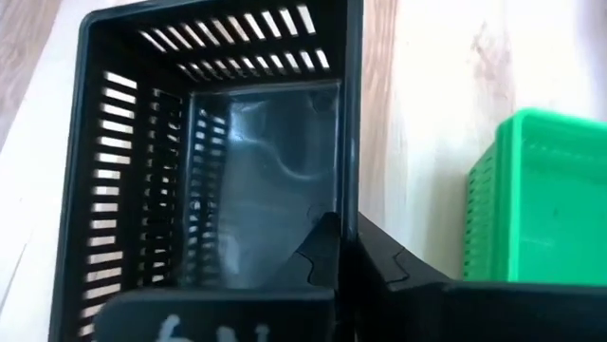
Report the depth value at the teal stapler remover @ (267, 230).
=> not found
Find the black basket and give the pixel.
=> (256, 171)
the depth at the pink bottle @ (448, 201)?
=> not in this picture
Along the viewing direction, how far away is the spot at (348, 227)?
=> 8.3 centimetres
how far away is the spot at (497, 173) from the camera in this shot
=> 18.8 centimetres
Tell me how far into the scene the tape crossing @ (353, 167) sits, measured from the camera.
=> can't see any tape crossing
